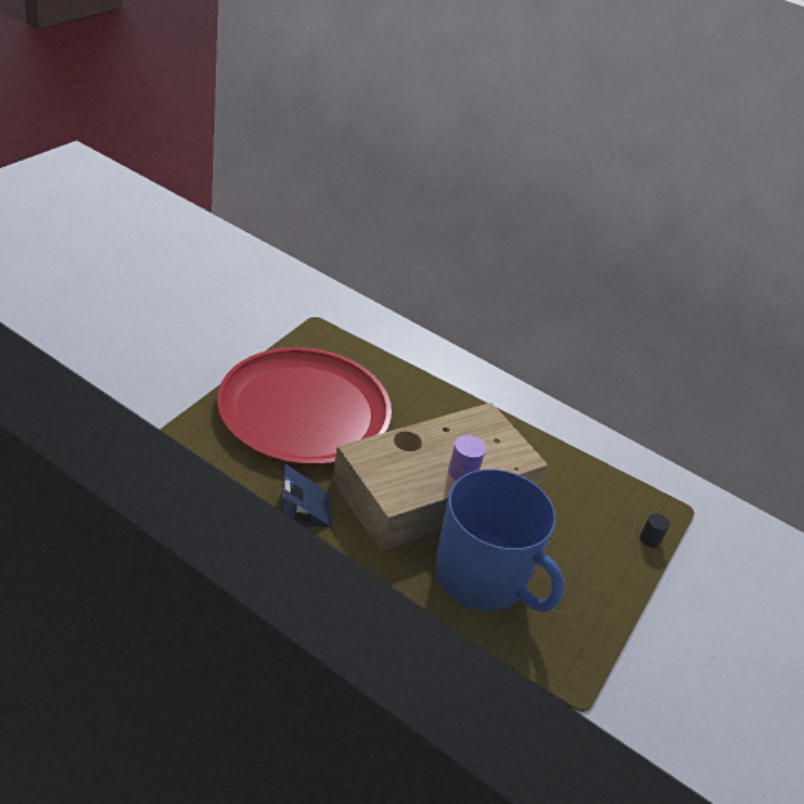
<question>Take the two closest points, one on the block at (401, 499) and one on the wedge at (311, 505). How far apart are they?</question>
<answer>1 centimeter</answer>
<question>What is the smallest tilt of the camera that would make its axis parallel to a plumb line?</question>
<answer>50°</answer>
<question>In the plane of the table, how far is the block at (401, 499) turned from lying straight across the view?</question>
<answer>31°</answer>
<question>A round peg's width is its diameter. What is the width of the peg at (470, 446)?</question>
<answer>3 centimeters</answer>
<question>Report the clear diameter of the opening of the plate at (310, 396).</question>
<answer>17 centimeters</answer>
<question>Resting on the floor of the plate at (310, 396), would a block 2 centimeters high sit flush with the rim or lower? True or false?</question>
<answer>false</answer>
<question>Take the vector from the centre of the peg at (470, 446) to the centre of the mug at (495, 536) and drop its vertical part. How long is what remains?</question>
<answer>8 centimeters</answer>
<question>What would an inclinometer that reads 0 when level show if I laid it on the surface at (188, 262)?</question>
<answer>0°</answer>
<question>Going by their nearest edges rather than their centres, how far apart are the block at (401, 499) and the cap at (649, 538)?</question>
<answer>10 centimeters</answer>
